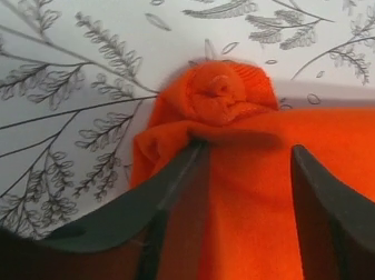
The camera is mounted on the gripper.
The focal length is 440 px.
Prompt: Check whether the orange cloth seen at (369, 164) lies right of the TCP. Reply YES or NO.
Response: YES

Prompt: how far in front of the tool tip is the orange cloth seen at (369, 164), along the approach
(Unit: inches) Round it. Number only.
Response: 1

